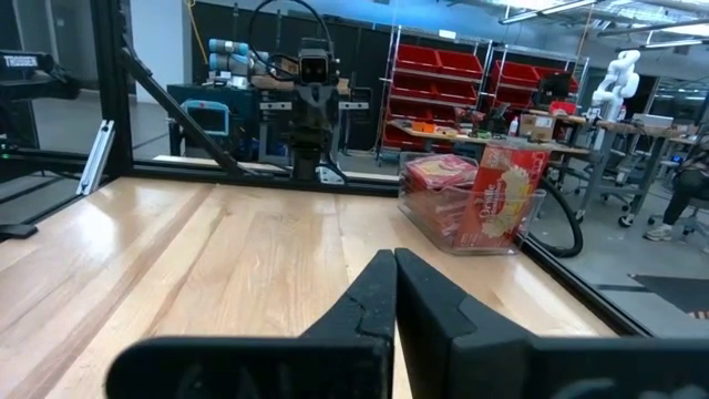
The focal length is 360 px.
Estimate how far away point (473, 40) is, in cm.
435.4
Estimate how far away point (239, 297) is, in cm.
38.6
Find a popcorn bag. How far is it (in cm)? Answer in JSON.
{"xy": [511, 171], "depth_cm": 49.8}
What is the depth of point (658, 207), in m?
3.935
